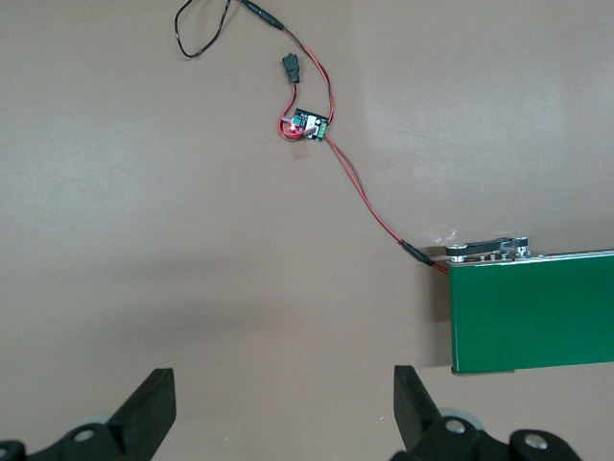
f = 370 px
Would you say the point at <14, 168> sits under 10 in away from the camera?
No.

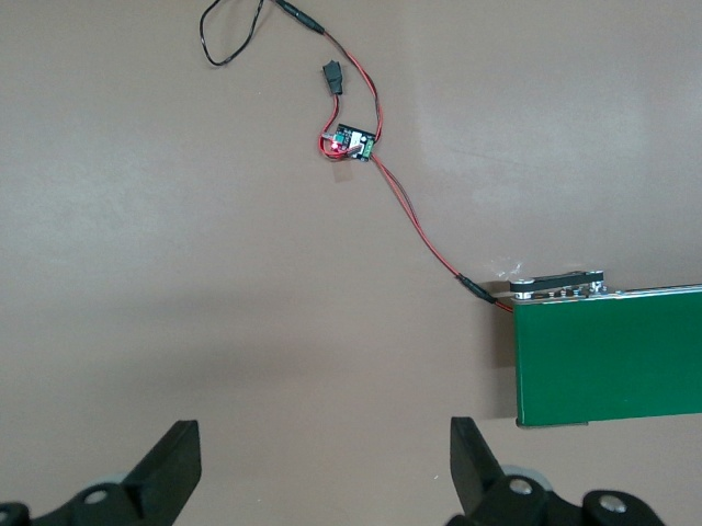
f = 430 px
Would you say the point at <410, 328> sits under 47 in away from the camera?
Yes.

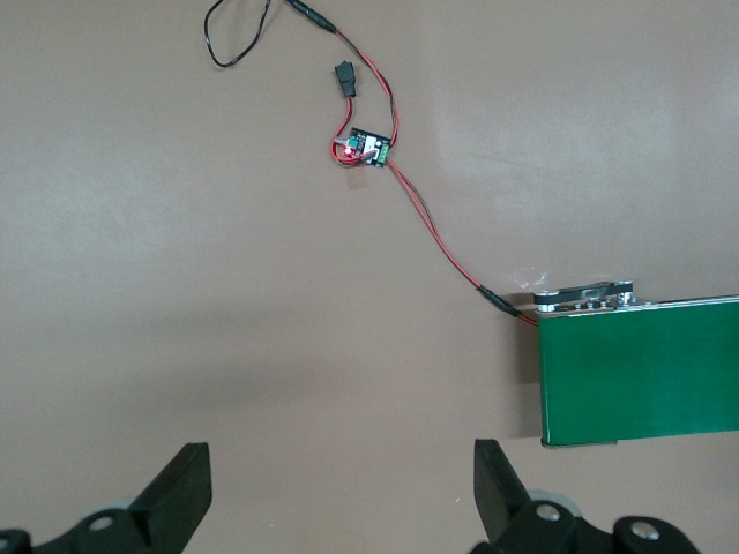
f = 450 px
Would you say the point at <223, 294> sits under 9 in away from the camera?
No.

